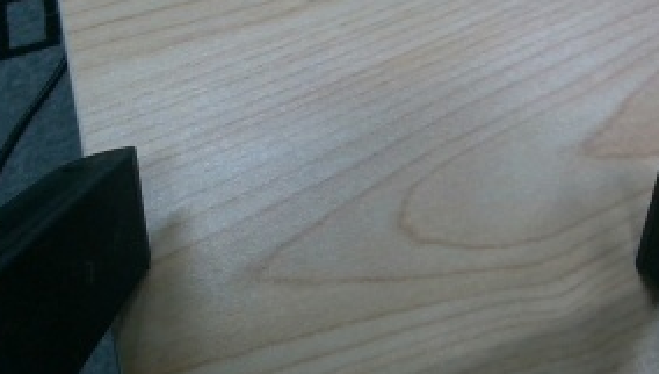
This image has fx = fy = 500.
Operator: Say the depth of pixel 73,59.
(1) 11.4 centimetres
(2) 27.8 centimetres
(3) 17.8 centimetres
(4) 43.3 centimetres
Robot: (1) 11.4 centimetres
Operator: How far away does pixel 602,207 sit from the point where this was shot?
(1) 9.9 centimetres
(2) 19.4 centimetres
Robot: (1) 9.9 centimetres
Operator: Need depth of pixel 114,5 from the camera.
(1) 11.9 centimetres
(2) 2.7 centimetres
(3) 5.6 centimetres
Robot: (1) 11.9 centimetres
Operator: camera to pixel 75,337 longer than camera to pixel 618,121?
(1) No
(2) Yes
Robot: (1) No
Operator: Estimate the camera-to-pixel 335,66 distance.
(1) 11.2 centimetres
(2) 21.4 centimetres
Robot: (1) 11.2 centimetres
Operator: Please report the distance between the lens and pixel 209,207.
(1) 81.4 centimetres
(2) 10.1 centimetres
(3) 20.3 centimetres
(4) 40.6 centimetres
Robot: (2) 10.1 centimetres
